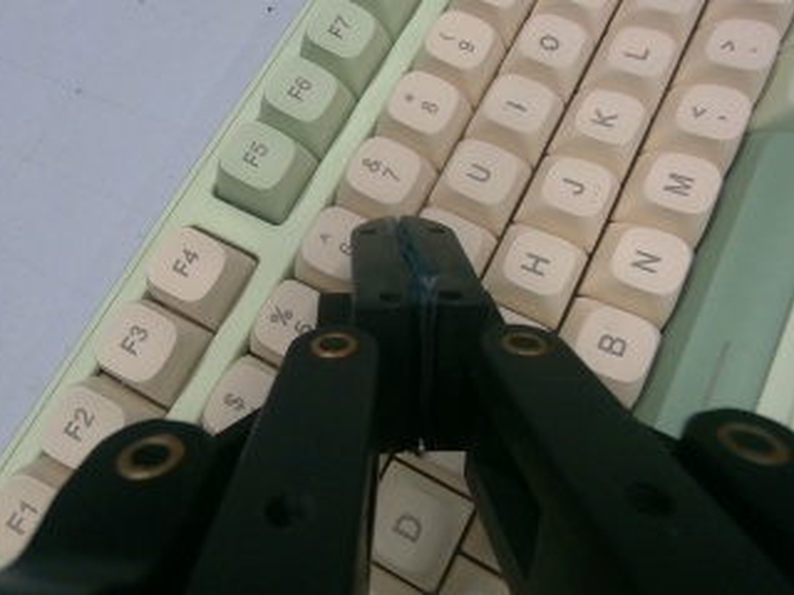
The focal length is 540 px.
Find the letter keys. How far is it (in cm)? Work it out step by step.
Location: (537, 197)
Edge pixels: (535, 181), (607, 215)
Size in the image = sqrt((607 - 535)**2 + (215 - 181)**2) = 80 px
True size ~ 1.6 cm
Distance from the camera = focal length * true size / size in the image = 540 * 1.6 / 80 = 10.8 cm
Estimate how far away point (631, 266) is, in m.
0.106
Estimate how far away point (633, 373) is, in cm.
9.9
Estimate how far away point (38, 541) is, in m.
0.051
